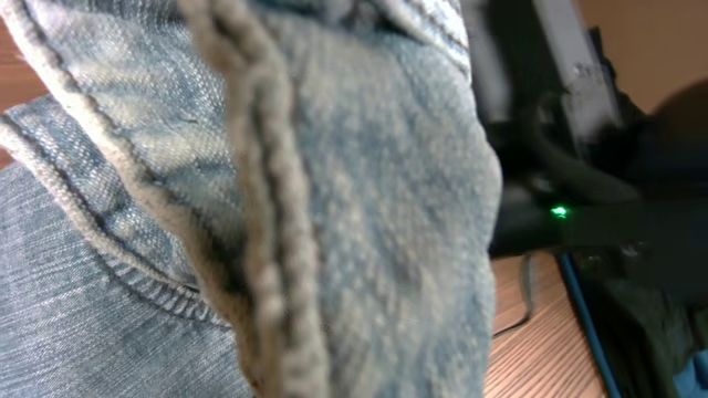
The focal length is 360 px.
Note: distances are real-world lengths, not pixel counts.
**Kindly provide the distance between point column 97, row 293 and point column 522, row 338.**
392 millimeters

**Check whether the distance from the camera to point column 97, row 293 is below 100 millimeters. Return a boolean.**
False

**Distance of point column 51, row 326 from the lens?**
170 millimeters

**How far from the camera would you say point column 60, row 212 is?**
179 millimeters

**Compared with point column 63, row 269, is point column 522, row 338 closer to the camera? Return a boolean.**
False

